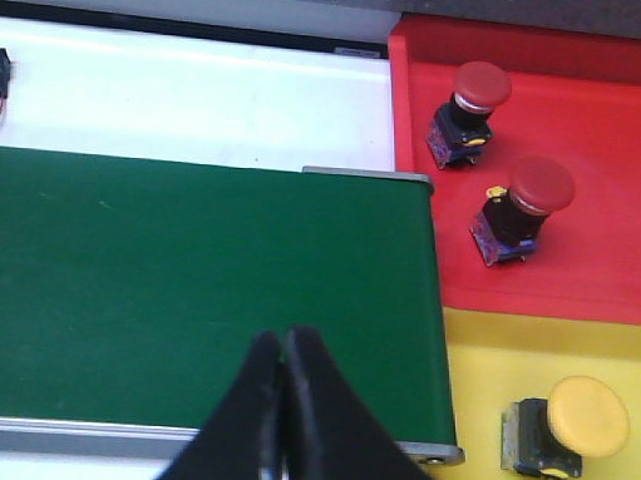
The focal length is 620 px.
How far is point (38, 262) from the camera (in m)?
0.315
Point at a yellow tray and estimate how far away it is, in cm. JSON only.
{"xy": [509, 359], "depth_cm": 37.9}
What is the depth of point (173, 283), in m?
0.316
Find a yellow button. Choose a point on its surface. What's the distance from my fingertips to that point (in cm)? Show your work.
Where the fingertips would meet: pixel (297, 379), depth ≈ 11.7 cm
Yellow button: pixel (588, 419), depth ≈ 28.8 cm
Forward = object depth - fingertip depth = 28.8 - 11.7 = 17.1 cm
Right of the fingertips ≈ 13.9 cm
Down from the fingertips ≈ 6.5 cm
Straight-line distance = √(forward² + right² + down²) = √(17.1² + 13.9² + 6.5²) = 23.0 cm
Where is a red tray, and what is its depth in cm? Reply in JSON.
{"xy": [596, 104], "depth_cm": 50.1}
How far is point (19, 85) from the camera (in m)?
0.463
